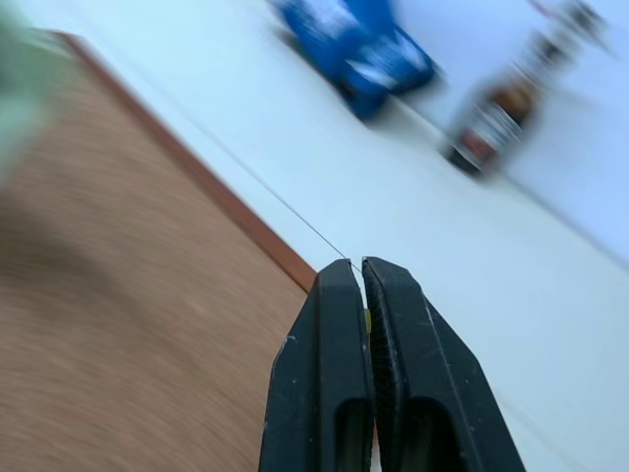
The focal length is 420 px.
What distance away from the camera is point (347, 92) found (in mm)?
522

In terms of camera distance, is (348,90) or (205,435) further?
(348,90)

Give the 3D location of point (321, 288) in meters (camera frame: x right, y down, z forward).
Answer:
(0.001, 0.010, 0.078)

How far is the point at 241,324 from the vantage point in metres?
0.213

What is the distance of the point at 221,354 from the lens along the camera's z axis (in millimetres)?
196

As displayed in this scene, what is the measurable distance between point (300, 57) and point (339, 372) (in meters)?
0.576

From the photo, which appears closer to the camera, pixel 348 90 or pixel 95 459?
pixel 95 459

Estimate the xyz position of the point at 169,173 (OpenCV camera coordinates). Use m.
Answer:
(-0.097, -0.042, 0.274)

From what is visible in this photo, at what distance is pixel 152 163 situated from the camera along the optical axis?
0.274m

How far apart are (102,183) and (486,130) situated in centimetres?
44.0

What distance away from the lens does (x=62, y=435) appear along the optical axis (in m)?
0.146

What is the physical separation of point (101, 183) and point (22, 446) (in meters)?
0.147

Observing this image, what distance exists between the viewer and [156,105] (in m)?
0.351

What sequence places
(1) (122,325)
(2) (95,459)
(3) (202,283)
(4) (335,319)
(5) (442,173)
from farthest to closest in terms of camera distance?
(5) (442,173), (3) (202,283), (1) (122,325), (2) (95,459), (4) (335,319)

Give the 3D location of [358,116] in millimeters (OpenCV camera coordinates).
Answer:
(54, -148, 510)

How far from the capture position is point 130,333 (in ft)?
0.604

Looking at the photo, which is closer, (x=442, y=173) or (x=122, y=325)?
(x=122, y=325)

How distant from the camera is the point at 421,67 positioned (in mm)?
490

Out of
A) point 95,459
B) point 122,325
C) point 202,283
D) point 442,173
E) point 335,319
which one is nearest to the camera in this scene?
point 335,319

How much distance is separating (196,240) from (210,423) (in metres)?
0.106

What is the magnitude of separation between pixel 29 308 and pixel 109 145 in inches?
5.21

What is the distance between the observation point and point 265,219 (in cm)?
30.2

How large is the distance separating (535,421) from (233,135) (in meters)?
0.318
